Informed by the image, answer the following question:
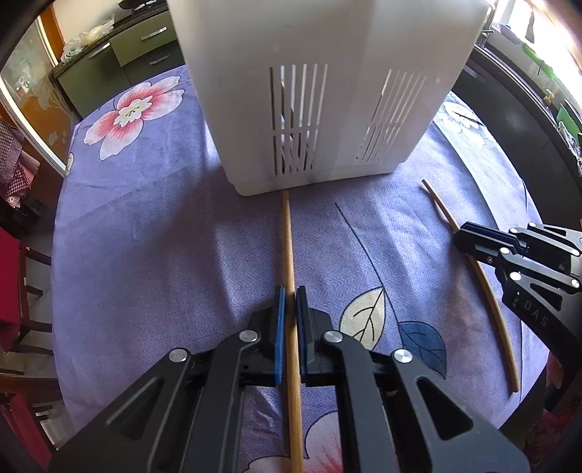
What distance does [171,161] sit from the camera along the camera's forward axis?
169mm

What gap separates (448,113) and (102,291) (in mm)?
431

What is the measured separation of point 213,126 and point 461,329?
20.5 centimetres

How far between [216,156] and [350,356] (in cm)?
16.8

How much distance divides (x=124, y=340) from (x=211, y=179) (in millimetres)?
139

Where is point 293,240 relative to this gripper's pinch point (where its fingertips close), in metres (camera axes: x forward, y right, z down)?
(0.013, 0.003, -0.033)

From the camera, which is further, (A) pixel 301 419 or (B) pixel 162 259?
(B) pixel 162 259

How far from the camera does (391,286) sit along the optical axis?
0.134 m

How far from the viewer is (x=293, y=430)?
0.311 ft

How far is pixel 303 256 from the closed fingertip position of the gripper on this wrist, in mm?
27

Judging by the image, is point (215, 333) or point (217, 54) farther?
point (215, 333)

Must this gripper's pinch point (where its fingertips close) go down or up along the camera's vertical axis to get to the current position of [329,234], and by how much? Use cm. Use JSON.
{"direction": "up", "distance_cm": 3.8}

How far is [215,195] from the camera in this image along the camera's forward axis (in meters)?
0.155

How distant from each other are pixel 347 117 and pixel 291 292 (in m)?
0.098

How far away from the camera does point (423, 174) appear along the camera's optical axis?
16.8cm

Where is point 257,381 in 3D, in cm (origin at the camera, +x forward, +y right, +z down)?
(6.4, -1.1, 4.8)

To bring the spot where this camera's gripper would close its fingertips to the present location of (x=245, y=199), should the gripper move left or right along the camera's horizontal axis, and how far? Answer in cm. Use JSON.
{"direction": "left", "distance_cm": 3.0}

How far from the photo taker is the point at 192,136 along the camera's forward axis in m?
0.179

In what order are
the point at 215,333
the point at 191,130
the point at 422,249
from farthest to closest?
the point at 191,130 > the point at 422,249 > the point at 215,333

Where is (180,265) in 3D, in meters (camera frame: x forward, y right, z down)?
(0.136, -0.072, 0.018)

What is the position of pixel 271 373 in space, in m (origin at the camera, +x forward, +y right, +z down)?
(0.064, -0.006, 0.044)

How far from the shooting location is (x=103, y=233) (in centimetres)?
14.4

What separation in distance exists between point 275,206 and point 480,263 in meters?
0.174

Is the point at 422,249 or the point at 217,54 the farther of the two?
the point at 422,249

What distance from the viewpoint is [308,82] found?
0.075 metres

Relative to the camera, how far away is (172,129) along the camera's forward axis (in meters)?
0.185

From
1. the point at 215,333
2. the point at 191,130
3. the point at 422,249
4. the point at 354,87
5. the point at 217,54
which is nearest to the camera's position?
the point at 217,54
